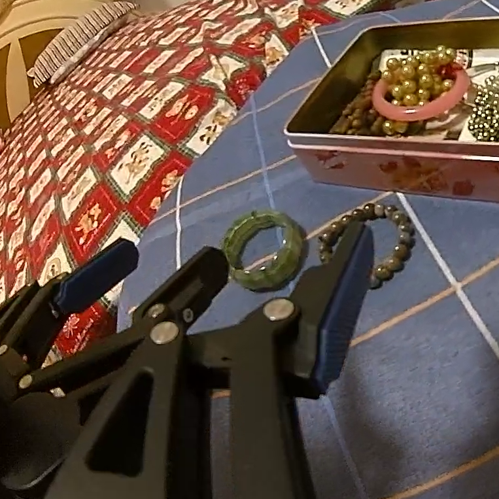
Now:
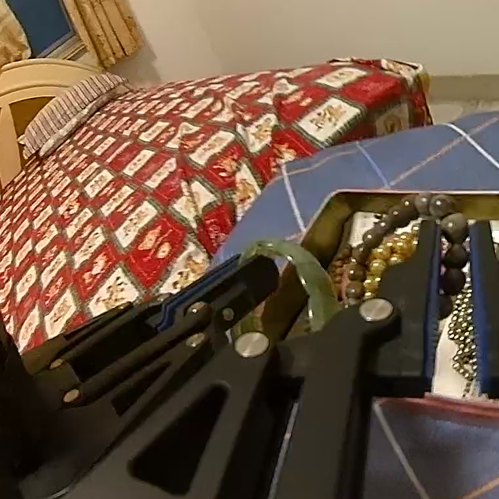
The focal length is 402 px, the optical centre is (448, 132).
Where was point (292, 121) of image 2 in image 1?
[317, 3]
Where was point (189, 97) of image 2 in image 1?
[208, 6]
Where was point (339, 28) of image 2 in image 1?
out of view
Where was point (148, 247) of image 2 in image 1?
[175, 113]
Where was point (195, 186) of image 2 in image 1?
[223, 59]
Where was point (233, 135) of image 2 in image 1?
[260, 19]
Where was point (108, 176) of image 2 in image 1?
[127, 79]
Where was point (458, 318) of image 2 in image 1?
[479, 114]
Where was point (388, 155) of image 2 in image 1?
[411, 15]
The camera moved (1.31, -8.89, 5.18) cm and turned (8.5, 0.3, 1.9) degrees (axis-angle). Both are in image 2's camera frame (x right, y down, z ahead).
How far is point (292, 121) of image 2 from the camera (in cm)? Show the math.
Match in image 1: (317, 3)
Lens distortion: too large to triangulate
Estimated depth ≈ 54.3 cm
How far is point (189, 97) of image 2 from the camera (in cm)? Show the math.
Match in image 1: (208, 6)
Lens distortion: too large to triangulate
Estimated depth ≈ 86.2 cm
